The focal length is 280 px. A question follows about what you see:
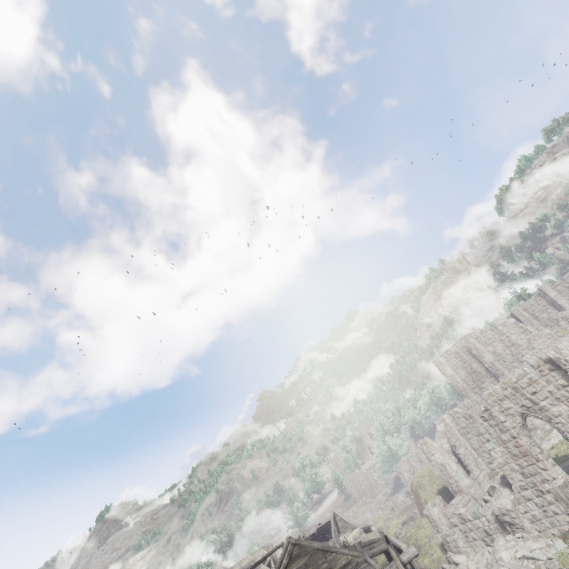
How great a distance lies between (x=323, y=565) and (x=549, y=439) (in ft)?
70.7

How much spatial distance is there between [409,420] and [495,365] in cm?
4521

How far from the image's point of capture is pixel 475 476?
25.6m

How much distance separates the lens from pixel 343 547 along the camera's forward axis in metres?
25.8

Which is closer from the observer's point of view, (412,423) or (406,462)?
(406,462)

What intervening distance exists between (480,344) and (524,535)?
23303 millimetres

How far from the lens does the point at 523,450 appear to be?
17422 millimetres

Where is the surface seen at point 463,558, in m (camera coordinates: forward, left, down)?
(18.78, -11.83, 18.11)

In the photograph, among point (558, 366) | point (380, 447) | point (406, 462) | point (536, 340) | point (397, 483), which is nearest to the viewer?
point (558, 366)

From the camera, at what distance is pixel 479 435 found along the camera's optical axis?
62.7ft

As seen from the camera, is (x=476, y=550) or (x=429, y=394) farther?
(x=429, y=394)

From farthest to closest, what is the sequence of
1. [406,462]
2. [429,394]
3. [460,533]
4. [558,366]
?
[429,394], [406,462], [460,533], [558,366]

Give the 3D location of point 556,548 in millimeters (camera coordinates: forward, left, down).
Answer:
(15414, -14716, 14330)

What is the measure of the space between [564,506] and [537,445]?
16.8m

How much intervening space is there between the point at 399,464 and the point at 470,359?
2441cm

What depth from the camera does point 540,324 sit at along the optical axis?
38.9 meters

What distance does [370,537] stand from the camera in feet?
156

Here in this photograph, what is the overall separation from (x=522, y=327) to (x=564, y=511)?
22.3 meters

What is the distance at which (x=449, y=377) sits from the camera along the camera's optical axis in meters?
38.5

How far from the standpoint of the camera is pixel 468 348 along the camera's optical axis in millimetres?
36781

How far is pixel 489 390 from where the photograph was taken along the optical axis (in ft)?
62.0

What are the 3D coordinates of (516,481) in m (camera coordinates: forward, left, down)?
(17.59, -14.38, 12.18)

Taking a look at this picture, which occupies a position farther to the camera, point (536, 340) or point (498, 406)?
point (536, 340)
